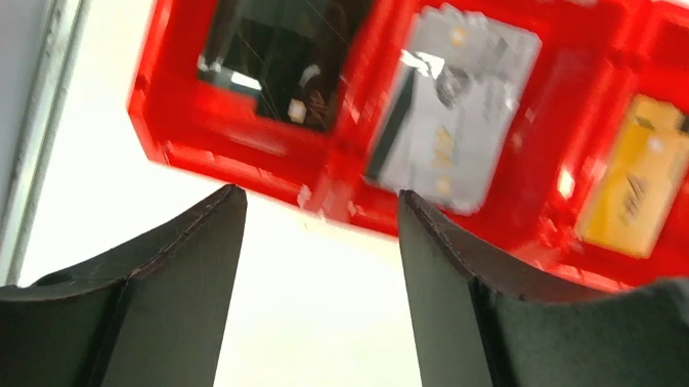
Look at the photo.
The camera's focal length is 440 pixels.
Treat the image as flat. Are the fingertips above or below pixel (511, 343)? above
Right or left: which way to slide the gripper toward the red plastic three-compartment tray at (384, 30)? right
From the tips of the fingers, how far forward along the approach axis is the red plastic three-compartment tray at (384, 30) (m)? around 0.105 m
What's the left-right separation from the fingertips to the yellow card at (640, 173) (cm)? 21.0 cm right
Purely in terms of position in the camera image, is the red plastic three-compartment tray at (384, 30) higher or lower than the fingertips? higher
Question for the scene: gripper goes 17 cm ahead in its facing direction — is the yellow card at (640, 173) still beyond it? no
